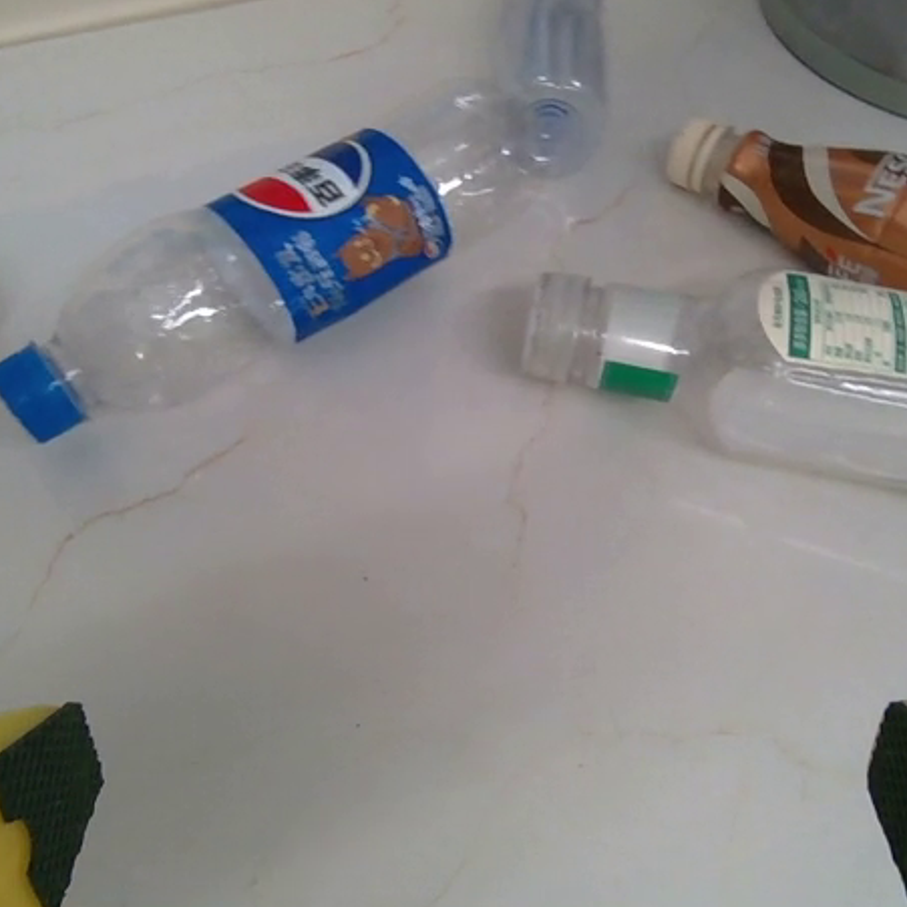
Aiming the tool tip at the blue label seen at (346, 224) without moving forward requires 5 cm left and 2 cm up.
Looking down the gripper's axis, the fingertips are behind the white printed label seen at (819, 320) by 19 cm.
The side offset from the fingertips to the white printed label seen at (819, 320) works out to 12 cm right.
To be level with the blue label seen at (346, 224), the gripper must still advance 23 cm.
